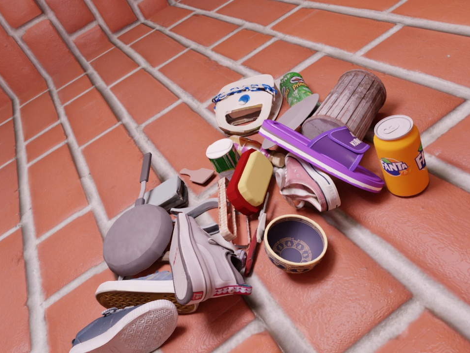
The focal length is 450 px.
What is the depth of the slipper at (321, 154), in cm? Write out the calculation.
Opposite edges: (263, 121), (384, 181)
True span parallel to the image plane ≈ 26.4 cm
Apparent span = √((384 - 263)² + (181 - 121)²) = 135 px
Depth = focal length × true span / apparent span = 450 × 26.4 / 135 = 88.0 cm
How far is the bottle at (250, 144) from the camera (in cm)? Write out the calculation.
Opposite edges: (228, 138), (284, 157)
True span parallel to the image plane ≈ 14.6 cm
Apparent span = √((284 - 228)² + (157 - 138)²) = 59 px
Depth = focal length × true span / apparent span = 450 × 14.6 / 59 = 111.4 cm
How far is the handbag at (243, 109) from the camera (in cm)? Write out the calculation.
Opposite edges: (215, 117), (281, 95)
True span parallel to the image plane ≈ 20.0 cm
Apparent span = √((281 - 215)² + (117 - 95)²) = 70 px
Depth = focal length × true span / apparent span = 450 × 20.0 / 70 = 128.6 cm
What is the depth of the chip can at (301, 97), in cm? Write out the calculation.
Opposite edges: (295, 72), (295, 129)
True span parallel to the image plane ≈ 15.1 cm
Apparent span = 129 - 72 = 57 px
Depth = focal length × true span / apparent span = 450 × 15.1 / 57 = 119.2 cm
